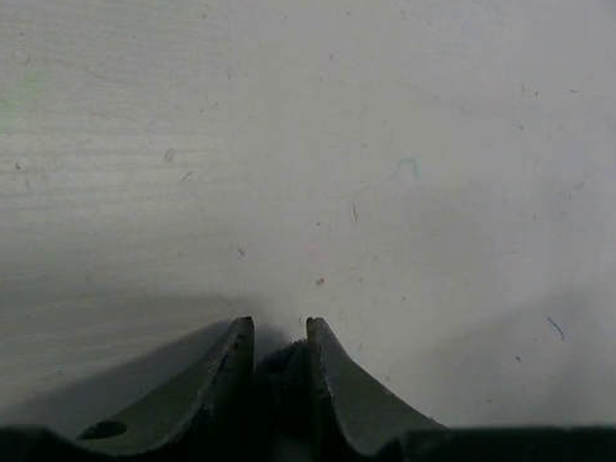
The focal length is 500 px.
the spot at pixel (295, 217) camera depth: 166 mm
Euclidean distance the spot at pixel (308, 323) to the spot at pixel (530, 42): 218 mm
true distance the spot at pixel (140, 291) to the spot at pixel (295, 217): 57 mm
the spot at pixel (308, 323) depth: 144 mm
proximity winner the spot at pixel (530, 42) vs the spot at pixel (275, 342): the spot at pixel (275, 342)
